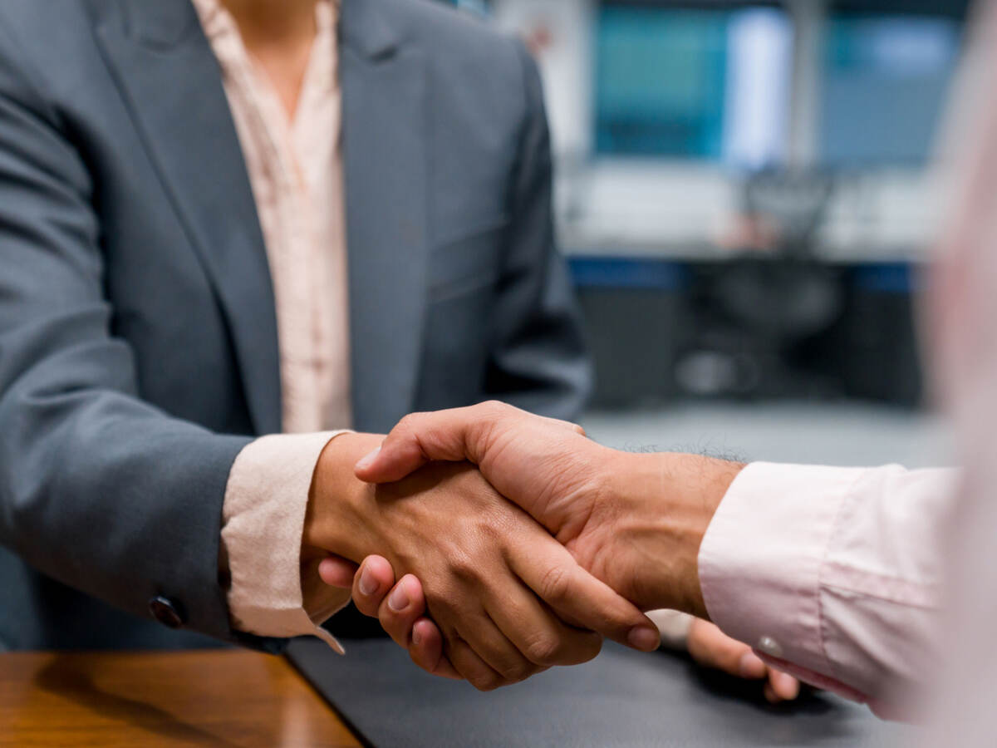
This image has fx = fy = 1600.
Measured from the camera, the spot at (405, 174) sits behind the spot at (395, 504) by 29 centimetres.
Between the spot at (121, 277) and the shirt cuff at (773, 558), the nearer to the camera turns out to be the shirt cuff at (773, 558).
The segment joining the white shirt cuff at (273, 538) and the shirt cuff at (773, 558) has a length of 27 centimetres.
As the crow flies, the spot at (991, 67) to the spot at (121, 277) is 69 centimetres.
